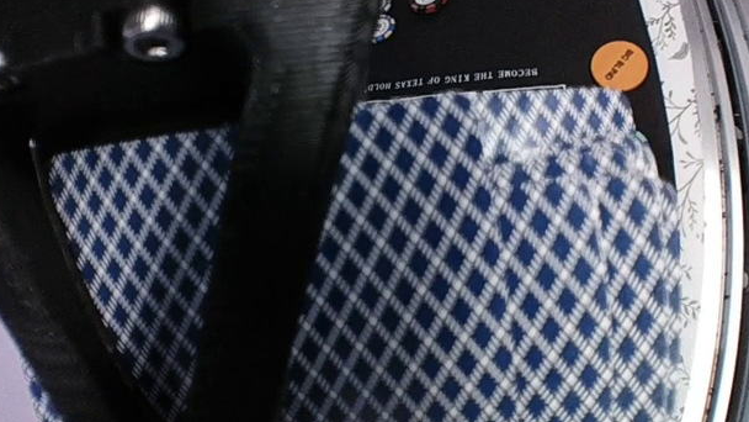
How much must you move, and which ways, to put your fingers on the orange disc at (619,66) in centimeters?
21.0 right / 4.4 up / 23.0 forward
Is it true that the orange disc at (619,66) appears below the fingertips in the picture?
no
